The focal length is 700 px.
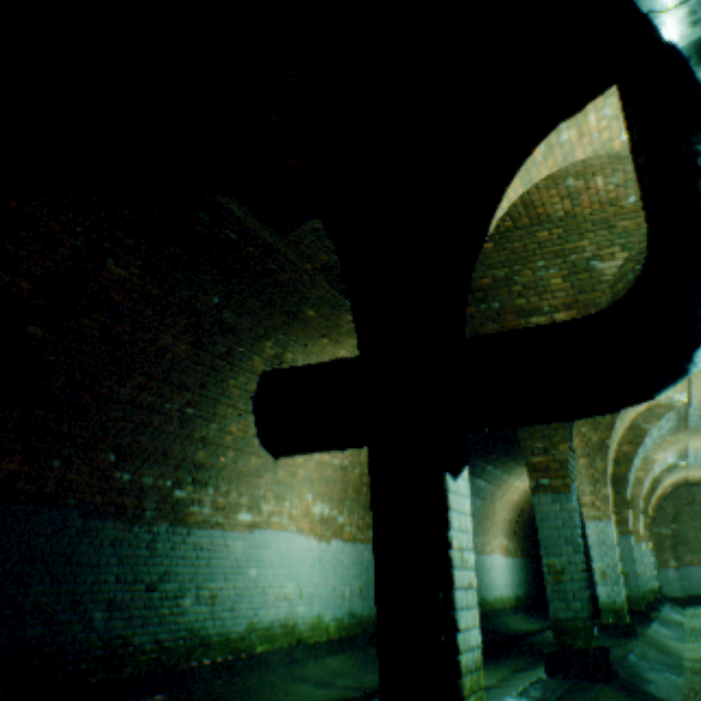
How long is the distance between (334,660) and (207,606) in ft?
11.1

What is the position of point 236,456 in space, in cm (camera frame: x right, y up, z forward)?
(-164, -147, 1090)

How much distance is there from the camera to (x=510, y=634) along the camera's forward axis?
20.5 metres

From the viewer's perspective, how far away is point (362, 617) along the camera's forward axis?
1456 cm

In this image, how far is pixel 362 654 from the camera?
13581 millimetres

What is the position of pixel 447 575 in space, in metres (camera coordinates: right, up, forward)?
(0.50, -1.09, 3.66)

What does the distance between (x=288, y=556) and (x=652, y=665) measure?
224 inches

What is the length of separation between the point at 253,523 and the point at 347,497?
11.1 ft

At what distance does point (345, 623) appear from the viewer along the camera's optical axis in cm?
1383

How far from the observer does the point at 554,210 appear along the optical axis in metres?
7.01

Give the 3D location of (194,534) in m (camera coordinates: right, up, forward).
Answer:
(-2.02, -2.35, 10.03)

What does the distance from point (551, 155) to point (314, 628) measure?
10.0m

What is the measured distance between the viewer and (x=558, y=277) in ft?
25.8

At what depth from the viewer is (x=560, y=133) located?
4935mm

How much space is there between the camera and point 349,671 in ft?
40.5

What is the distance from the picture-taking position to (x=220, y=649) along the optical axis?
406 inches
